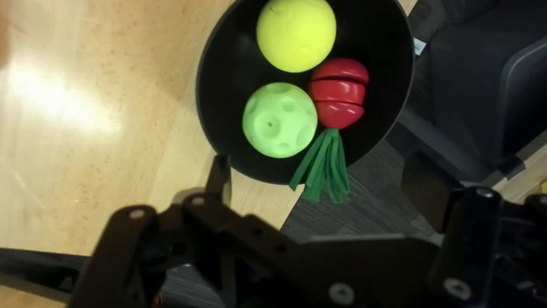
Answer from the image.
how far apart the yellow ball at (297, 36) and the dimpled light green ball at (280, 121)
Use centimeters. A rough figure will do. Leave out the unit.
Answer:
6
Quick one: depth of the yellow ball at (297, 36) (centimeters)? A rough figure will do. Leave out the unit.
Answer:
22
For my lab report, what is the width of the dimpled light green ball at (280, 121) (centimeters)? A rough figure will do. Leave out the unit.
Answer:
6
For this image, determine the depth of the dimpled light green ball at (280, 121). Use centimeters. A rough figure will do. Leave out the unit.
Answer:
24
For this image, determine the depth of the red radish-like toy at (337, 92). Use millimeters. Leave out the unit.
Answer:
258
